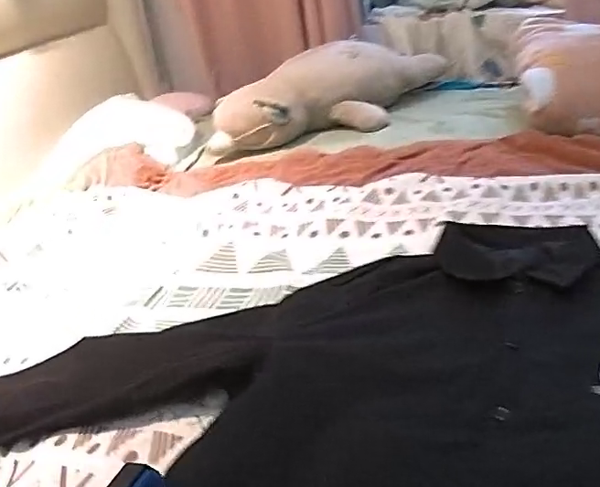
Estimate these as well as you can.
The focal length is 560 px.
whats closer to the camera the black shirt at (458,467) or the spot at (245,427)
the black shirt at (458,467)
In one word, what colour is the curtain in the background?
Pink
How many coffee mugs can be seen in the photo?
There are no coffee mugs in view.
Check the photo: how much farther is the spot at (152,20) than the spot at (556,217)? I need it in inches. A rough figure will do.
45 inches
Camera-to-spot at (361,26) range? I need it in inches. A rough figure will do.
65 inches
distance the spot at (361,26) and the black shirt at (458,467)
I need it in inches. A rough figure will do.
60 inches
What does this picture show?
A black collared shirt is laid out on a bed with a patterned white cover, with plush toys lying further back.
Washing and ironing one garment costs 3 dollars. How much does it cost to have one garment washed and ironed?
3 dollars
